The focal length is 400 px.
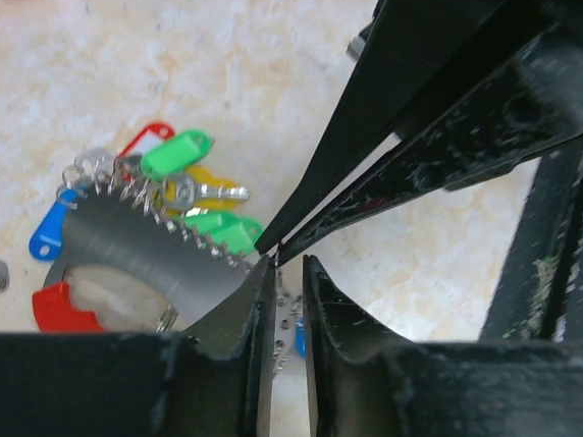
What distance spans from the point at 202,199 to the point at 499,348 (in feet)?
0.741

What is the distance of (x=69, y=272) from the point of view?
0.217 metres

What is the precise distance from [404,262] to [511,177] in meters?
0.116

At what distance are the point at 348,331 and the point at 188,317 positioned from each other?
13.5 centimetres

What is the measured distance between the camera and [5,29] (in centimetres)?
28.6

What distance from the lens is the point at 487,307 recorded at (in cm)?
24.4

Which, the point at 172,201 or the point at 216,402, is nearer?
the point at 216,402

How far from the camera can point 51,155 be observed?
0.810ft

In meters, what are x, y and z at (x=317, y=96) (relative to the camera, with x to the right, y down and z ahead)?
(0.020, -0.092, 0.300)

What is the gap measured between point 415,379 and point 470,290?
240 millimetres

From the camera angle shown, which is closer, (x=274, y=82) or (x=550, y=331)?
(x=550, y=331)

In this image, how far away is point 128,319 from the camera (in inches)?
8.32

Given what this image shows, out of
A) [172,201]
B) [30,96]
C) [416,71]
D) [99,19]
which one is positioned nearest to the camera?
[416,71]

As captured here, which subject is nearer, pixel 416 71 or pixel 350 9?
pixel 416 71

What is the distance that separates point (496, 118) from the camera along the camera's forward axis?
9.2cm

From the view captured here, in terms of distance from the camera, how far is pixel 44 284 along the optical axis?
0.210m

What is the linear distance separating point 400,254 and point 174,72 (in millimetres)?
205

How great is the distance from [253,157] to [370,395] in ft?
0.772

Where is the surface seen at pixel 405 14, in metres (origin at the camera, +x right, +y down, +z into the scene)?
(0.026, -0.047, 0.091)

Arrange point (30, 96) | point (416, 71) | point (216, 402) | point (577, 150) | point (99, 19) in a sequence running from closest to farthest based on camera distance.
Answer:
point (216, 402)
point (416, 71)
point (30, 96)
point (99, 19)
point (577, 150)

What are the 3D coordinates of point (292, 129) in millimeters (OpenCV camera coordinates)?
(0, -63, 282)

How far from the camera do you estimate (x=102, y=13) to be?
30.6 centimetres

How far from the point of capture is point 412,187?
120 mm
